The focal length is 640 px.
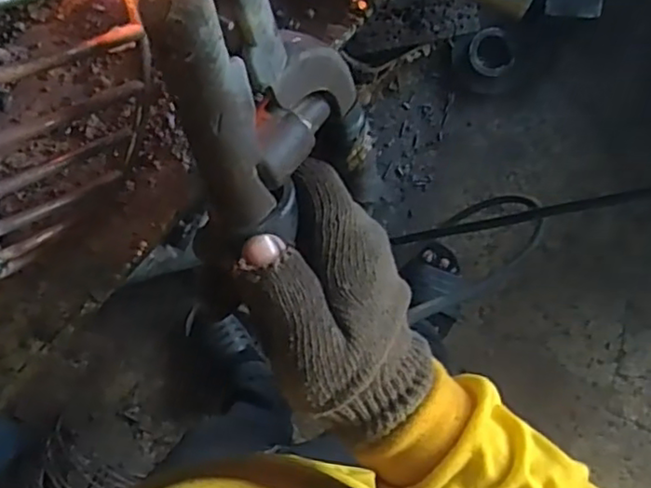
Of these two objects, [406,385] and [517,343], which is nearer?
[406,385]

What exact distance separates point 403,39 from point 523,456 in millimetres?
813

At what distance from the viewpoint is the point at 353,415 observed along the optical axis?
0.30 m

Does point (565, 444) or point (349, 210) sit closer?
point (349, 210)

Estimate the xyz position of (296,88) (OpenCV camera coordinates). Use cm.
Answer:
(-1.0, -5.7, 23.4)

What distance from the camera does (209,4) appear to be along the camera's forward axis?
18.4 centimetres

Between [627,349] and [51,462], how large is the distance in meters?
1.09

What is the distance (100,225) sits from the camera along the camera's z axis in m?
0.33

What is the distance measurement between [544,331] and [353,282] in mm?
1028

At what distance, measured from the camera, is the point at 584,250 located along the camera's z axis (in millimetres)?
1182

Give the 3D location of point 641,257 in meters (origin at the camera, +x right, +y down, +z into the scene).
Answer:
(0.585, 0.025, 1.174)

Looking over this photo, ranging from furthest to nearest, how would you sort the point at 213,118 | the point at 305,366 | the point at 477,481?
the point at 477,481 → the point at 305,366 → the point at 213,118

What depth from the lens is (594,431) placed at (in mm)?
1203

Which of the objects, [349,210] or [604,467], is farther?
[604,467]

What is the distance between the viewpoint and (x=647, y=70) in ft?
3.87

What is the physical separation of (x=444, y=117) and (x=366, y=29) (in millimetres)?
267

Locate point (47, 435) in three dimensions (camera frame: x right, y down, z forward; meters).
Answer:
(-0.510, 0.352, 1.200)

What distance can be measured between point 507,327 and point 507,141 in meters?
0.36

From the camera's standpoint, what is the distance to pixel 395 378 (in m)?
0.30

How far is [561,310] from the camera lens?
1.20 metres

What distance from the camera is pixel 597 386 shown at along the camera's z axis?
120.0 cm

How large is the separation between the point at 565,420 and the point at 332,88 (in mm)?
1126

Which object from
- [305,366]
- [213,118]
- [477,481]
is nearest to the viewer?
[213,118]
